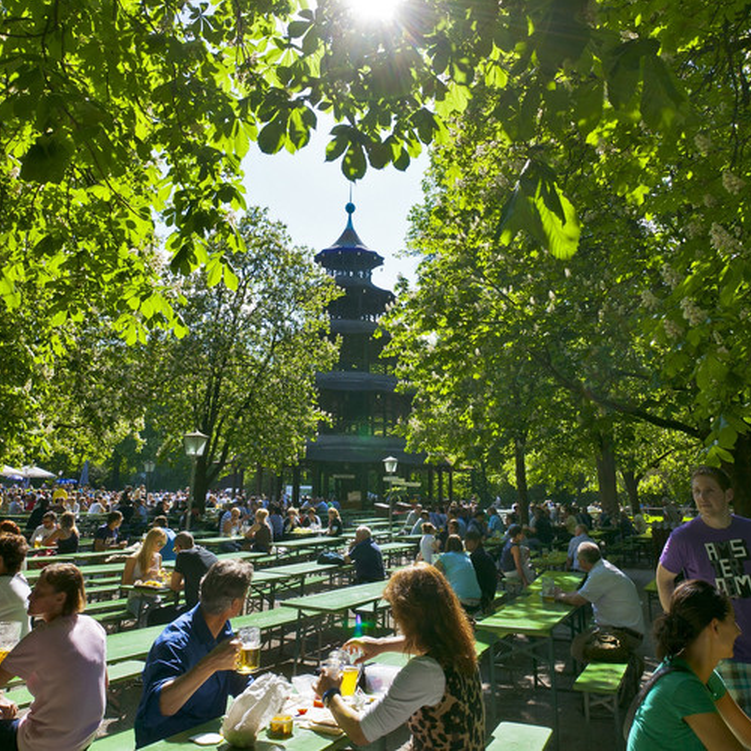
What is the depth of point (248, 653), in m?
3.268
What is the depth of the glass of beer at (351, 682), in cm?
339.5
